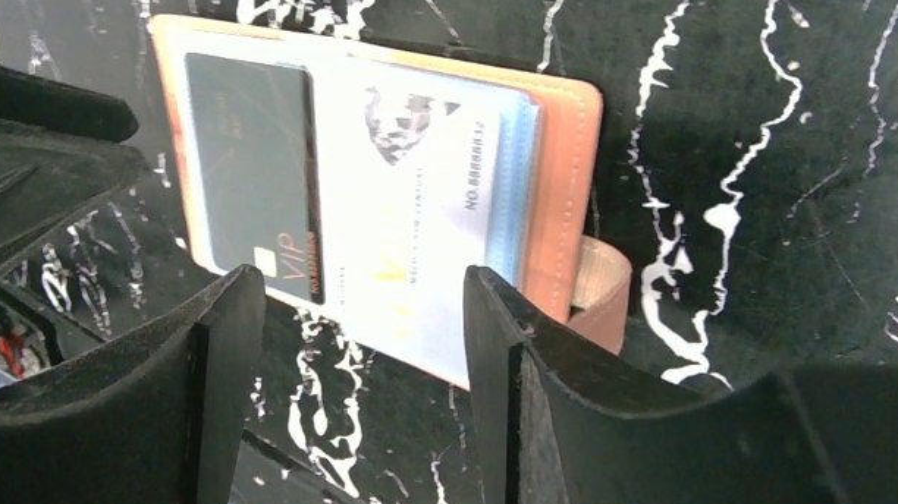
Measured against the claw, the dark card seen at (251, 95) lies left.
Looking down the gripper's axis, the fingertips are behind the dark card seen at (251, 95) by 76 millimeters.
